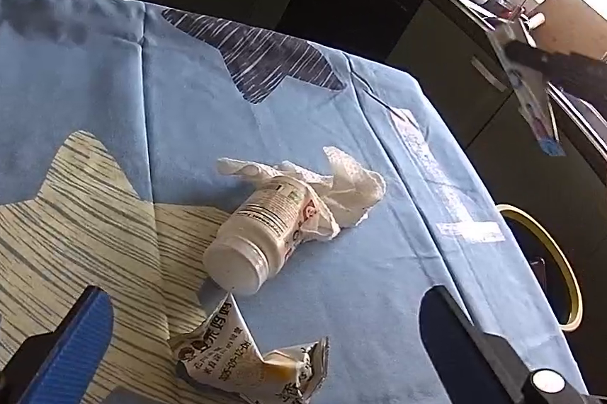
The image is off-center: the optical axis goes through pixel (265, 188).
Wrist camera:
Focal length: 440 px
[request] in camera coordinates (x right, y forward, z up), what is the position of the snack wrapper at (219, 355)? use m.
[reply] (-0.023, 0.207, -0.090)
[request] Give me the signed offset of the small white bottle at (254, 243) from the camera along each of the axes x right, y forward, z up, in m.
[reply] (-0.006, 0.257, -0.039)
